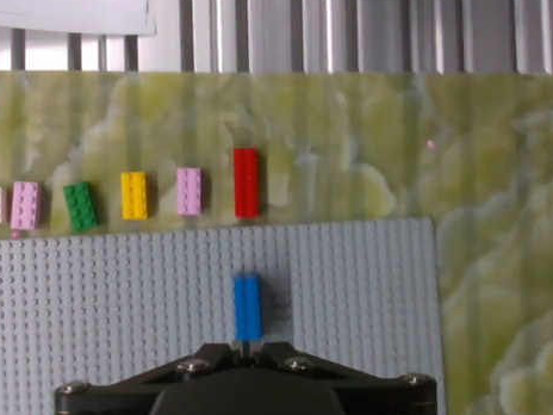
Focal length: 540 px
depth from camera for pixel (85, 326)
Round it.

0.37m

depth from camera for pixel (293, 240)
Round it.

0.38m

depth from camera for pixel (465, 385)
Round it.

0.38m

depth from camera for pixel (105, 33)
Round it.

0.38m

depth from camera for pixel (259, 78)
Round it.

0.38m

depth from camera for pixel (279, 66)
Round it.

0.38m

